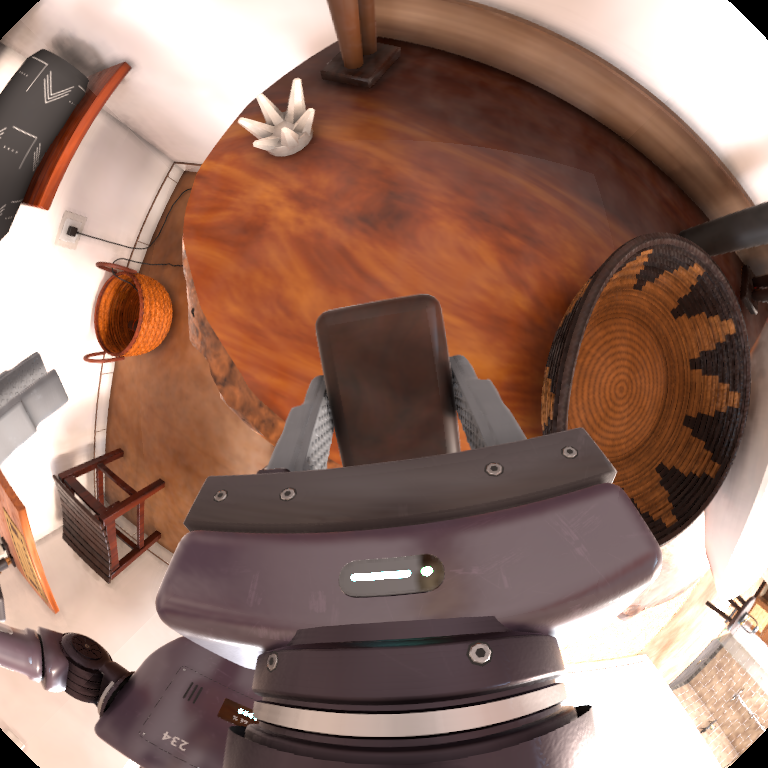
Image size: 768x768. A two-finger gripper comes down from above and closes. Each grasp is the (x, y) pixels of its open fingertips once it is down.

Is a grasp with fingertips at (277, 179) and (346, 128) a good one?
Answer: No

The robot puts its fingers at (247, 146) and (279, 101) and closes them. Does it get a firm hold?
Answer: Yes

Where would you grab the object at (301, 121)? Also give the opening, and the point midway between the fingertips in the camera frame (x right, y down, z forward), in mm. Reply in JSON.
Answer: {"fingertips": [[250, 143], [318, 101]], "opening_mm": 89, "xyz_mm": [-109, -287, 242]}

